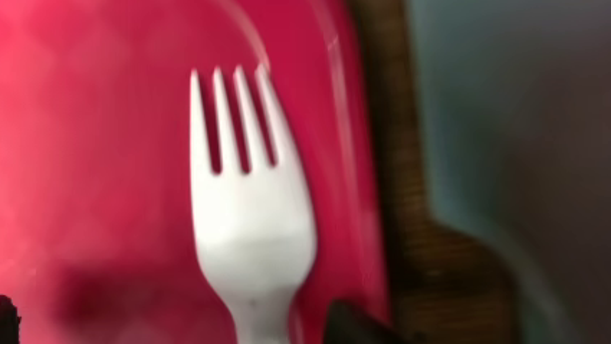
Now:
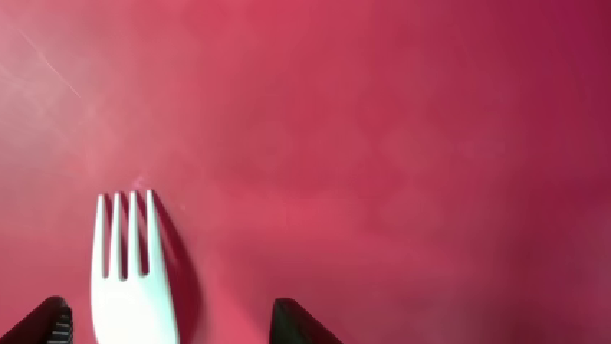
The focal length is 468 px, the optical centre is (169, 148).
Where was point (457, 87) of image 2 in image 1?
[115, 105]
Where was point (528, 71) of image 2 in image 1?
[173, 82]
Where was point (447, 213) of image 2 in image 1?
[128, 237]
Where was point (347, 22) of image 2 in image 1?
out of view
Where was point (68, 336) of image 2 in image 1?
on the gripper
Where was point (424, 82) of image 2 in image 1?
[83, 104]
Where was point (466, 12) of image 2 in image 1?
[110, 29]
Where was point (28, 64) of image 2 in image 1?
out of view
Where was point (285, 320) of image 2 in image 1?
on the gripper
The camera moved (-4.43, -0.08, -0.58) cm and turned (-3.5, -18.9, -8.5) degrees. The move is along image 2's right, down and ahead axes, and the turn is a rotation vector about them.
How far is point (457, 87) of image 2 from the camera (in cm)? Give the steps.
Same point in image 1: (115, 105)
Lens distortion: small
With the camera's turn undone = (115, 105) rotated by (3.5, 18.9, 8.5) degrees = (280, 79)
Disparity in x = 280 - 457 = -177 px
Pixels from centre = 280 - 169 = 111 px
Depth = (focal length * move right - pixels from centre * move ahead) / disparity = (468 * (-4.43) - 111 * (-0.58)) / (-177) = (-2073.24 - (-64.38)) / (-177) = -2008.86 / (-177) = 11.3 cm
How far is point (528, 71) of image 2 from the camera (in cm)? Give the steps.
Same point in image 1: (173, 82)
Lens distortion: small
With the camera's turn undone = (173, 82) rotated by (3.5, 18.9, 8.5) degrees = (347, 61)
Disparity in x = 347 - 528 = -181 px
Pixels from centre = 347 - 169 = 178 px
Depth = (focal length * move right - pixels from centre * move ahead) / disparity = (468 * (-4.43) - 178 * (-0.58)) / (-181) = (-2073.24 - (-103.24)) / (-181) = -1970 / (-181) = 10.9 cm
